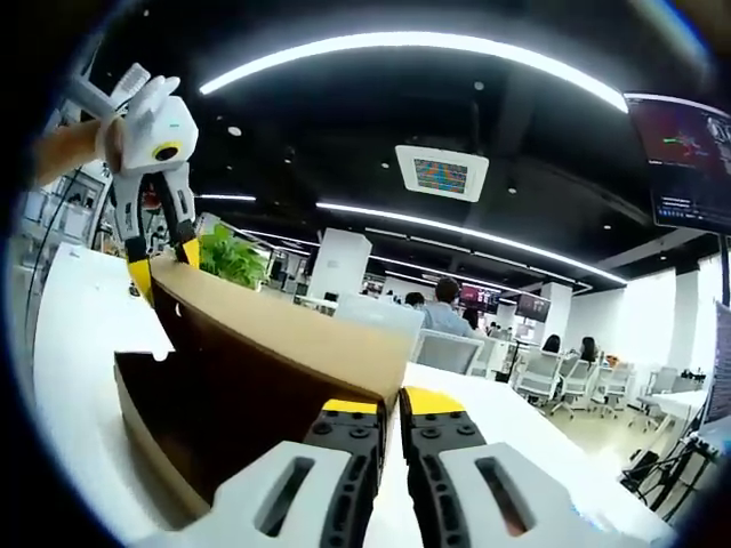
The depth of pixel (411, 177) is 2.75 m.
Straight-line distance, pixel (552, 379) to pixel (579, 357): 0.62 m.
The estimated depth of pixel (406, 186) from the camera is 3.01 m.
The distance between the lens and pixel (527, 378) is 2.25 m.
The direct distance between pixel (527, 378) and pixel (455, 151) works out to 2.67 m.
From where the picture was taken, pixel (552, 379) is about 2.08 m away.
